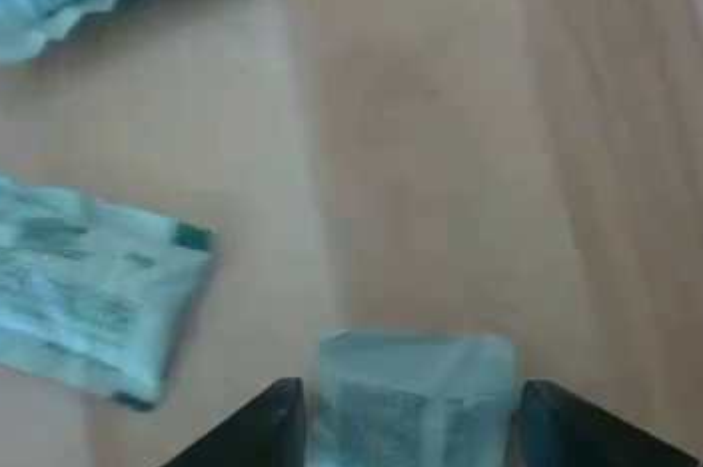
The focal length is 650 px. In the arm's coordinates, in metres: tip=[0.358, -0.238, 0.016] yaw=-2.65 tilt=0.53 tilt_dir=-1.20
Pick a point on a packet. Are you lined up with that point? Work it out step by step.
Packet: pixel (410, 380)
Spot straight below the gripper: (417, 407)
Error right in the image ~ -0.001 m
Error up in the image ~ 0.005 m
Image right, in the arm's axes = (cos(yaw), sin(yaw)) = (cos(-2.65), sin(-2.65)) = (-0.882, -0.472)
Image up, in the arm's axes = (-sin(yaw), cos(yaw)) = (0.472, -0.882)
Move = error right * image right + error up * image up = -0.001 * (-0.882, -0.472) + 0.005 * (0.472, -0.882) = (0.003, -0.004) m
Goal = tip + move = (0.358, -0.238) + (0.003, -0.004) = (0.361, -0.242) m
Distance to move = sqrt(0.003**2 + (-0.004)**2) = 0.005 m
Lined up (within 0.02 m)? 0.005 < 0.02, so yes
